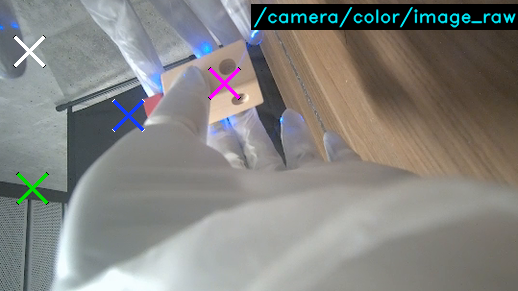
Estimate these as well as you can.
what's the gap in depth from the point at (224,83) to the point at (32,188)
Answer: 1218 millimeters
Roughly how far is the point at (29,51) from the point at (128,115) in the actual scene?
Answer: 317 millimeters
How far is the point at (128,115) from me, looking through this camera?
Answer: 870 millimeters
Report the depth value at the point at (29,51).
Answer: 725 millimeters
